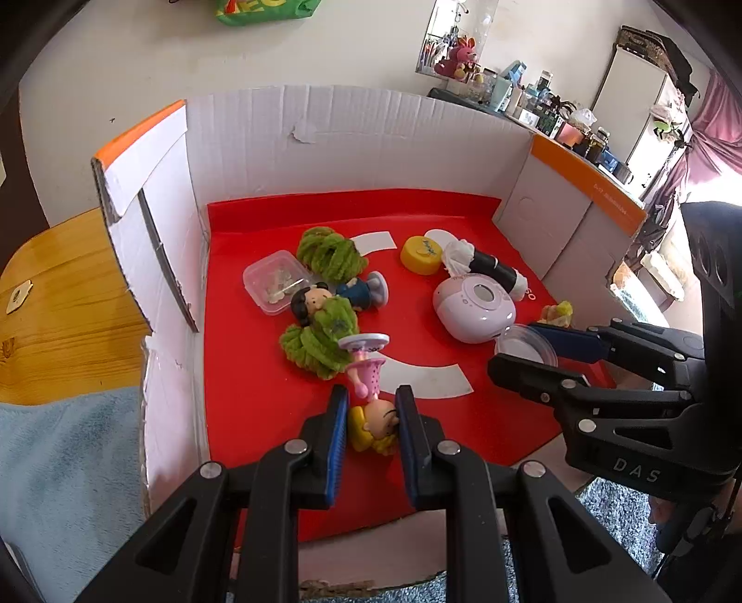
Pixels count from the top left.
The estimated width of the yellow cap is 1.1in.
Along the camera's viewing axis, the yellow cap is 7.4in out.
